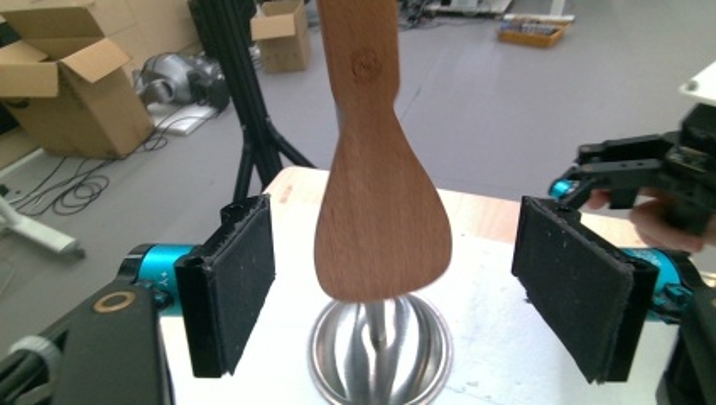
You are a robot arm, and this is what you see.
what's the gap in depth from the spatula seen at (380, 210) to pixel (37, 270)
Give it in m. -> 1.18
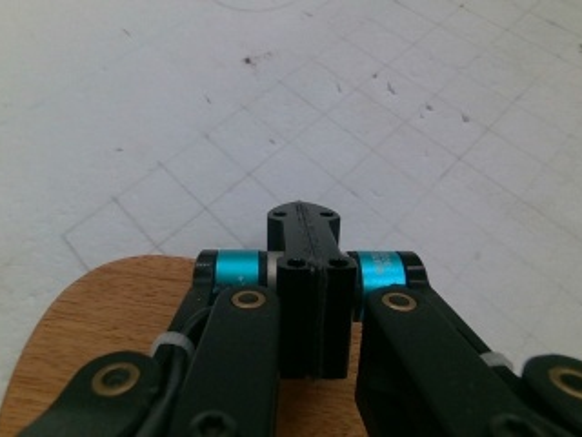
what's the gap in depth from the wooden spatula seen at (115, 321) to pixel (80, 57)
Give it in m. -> 0.07
